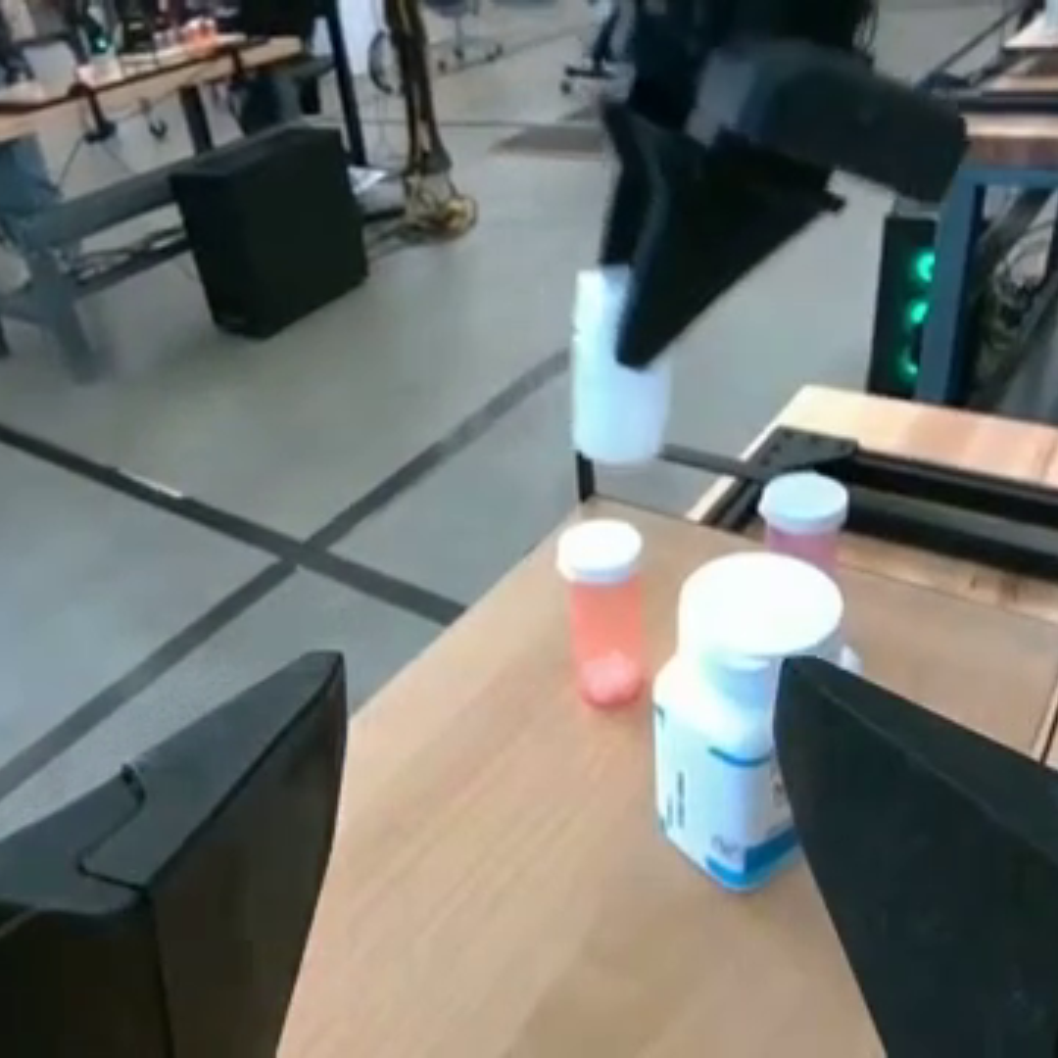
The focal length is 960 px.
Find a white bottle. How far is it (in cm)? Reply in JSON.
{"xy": [759, 603], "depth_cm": 23.4}
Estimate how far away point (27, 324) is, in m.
3.784
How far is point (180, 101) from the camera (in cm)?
373.5
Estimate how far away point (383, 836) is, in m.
0.291
